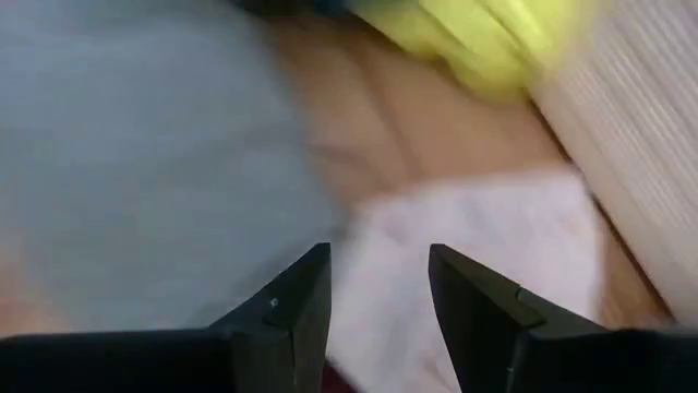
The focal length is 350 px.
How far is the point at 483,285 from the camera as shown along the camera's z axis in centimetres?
7.6

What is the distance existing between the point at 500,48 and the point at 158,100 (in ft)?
0.491

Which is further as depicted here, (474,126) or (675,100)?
(474,126)

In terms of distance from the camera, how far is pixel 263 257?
0.146 meters

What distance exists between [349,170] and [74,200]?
0.119 metres

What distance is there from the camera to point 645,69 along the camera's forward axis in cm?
12.6

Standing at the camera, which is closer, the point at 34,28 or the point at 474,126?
the point at 34,28

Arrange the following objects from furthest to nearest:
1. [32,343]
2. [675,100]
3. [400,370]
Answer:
[400,370]
[675,100]
[32,343]

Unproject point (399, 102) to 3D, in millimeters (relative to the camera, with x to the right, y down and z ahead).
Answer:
(25, -55, 202)

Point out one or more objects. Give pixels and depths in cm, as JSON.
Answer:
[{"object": "grey garment", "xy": [143, 164], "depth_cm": 13.8}, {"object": "white cloth", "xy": [469, 218], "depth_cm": 19.5}]

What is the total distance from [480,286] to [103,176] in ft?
0.452

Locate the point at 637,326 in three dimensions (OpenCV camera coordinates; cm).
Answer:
(15.3, 7.0, 19.1)

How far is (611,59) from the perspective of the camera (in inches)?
5.33

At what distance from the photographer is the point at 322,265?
0.087 metres

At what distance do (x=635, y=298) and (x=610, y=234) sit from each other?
3.9 cm

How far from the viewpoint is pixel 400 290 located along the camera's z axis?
0.185 m

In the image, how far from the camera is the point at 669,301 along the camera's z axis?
172mm

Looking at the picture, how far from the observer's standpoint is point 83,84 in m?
0.135
